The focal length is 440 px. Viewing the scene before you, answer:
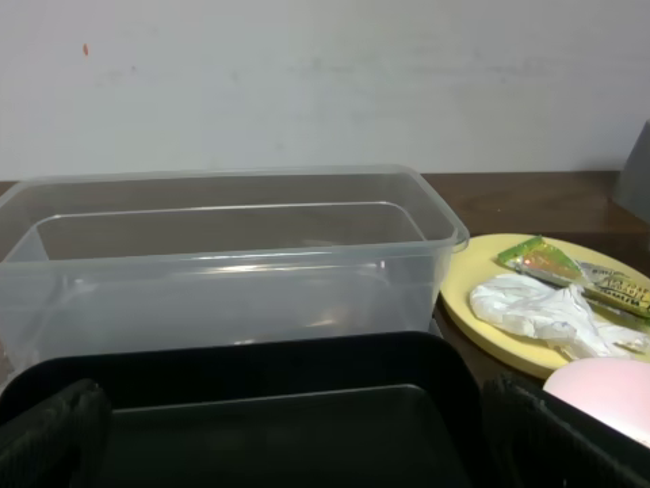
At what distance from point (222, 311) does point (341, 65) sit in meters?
0.392

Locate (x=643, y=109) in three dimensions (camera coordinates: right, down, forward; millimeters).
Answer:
(443, -188, 643)

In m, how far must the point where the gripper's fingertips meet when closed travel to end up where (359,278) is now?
0.183

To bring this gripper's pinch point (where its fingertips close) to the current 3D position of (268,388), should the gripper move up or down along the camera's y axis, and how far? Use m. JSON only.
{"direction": "down", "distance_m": 0.062}

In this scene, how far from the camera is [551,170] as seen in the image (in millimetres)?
673

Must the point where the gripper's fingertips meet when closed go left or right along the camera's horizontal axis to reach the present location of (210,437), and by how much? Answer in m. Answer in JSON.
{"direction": "left", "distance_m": 0.062}

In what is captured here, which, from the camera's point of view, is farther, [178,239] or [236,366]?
[178,239]

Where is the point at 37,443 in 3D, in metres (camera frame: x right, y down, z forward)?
(-0.046, 0.032, 0.067)

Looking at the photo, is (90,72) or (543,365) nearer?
(543,365)

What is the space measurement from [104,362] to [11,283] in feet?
0.231

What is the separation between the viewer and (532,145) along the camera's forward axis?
64.7 centimetres

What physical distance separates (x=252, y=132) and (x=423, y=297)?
372 millimetres

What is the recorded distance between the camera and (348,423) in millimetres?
277

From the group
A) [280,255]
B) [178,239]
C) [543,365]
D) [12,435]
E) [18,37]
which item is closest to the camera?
[12,435]

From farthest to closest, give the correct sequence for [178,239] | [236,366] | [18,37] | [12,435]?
[18,37], [178,239], [236,366], [12,435]

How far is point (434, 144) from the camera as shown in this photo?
2.045 ft

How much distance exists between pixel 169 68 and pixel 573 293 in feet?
1.592

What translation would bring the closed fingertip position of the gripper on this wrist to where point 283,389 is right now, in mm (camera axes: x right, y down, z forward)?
(-20, 64, 198)

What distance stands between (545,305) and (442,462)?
15.6cm

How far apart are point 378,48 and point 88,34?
34.4 cm

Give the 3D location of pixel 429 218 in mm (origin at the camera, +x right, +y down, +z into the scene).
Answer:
(74, -18, 321)

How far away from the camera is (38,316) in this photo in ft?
0.828

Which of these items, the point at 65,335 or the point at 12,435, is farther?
the point at 65,335

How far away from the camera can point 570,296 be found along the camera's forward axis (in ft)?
1.154

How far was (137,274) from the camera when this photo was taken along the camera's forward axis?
24.2 cm

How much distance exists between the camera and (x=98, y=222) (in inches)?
14.05

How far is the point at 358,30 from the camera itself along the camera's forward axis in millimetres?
532
